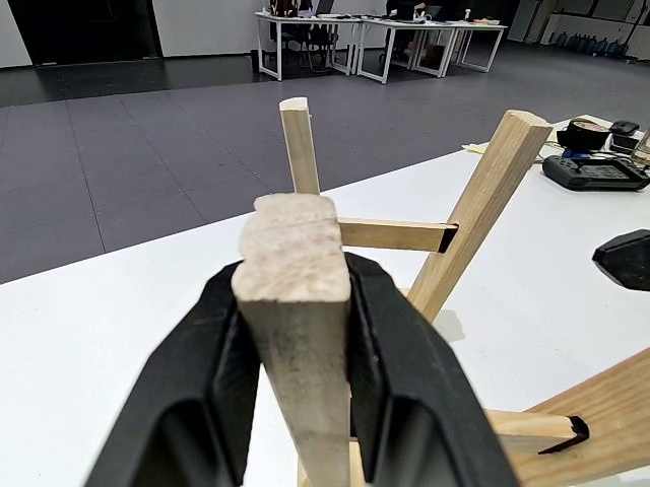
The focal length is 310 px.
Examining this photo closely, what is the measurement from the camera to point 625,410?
0.15m

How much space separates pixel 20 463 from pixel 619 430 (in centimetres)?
40.1

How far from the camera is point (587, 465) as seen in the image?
0.16m

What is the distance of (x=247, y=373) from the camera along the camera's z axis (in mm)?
69

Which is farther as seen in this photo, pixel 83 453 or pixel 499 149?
pixel 83 453

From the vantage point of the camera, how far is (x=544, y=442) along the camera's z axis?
0.556ft

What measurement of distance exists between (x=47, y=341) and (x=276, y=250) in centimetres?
38.1

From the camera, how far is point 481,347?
1.101 ft

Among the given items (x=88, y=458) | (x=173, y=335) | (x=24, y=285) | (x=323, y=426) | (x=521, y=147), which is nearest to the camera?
(x=173, y=335)

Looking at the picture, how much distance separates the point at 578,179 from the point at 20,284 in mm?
945

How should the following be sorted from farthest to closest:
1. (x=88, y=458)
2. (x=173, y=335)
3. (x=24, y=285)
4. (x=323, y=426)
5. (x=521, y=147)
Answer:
(x=24, y=285) → (x=88, y=458) → (x=521, y=147) → (x=323, y=426) → (x=173, y=335)

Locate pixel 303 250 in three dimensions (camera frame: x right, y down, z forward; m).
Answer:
(-0.004, -0.001, 0.070)

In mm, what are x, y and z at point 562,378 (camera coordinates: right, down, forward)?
(243, 126, 311)

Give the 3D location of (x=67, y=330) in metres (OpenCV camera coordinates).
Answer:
(-0.272, 0.081, 0.329)

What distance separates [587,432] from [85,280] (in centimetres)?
49.3

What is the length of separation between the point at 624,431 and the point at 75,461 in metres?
0.36

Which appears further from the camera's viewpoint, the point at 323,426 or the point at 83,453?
the point at 83,453

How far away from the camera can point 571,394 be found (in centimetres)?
17.8

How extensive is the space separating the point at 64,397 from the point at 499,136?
39.6 cm

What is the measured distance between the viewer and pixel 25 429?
0.25m

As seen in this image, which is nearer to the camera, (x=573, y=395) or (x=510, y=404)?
(x=573, y=395)

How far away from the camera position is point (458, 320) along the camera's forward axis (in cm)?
36.4

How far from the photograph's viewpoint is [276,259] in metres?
0.07
